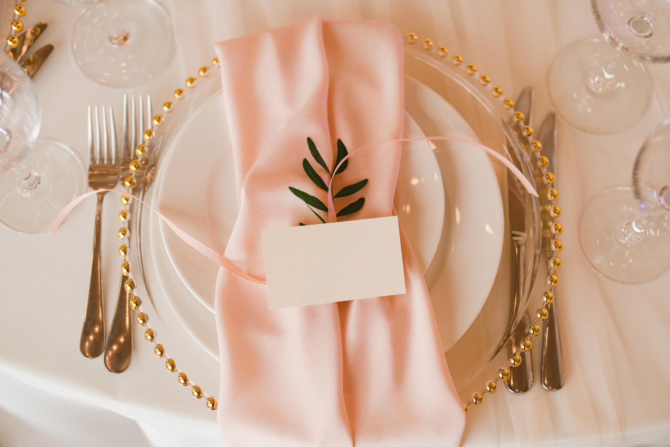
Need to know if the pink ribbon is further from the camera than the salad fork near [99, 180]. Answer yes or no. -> No
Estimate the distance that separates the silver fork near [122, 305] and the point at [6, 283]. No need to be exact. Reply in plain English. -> As the crow flies, the silver fork near [122, 305] to the point at [6, 283] is 94 millimeters.
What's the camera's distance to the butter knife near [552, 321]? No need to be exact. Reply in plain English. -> Seen from the camera, the butter knife near [552, 321] lies at a depth of 385 millimeters.
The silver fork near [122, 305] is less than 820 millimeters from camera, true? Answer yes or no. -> Yes
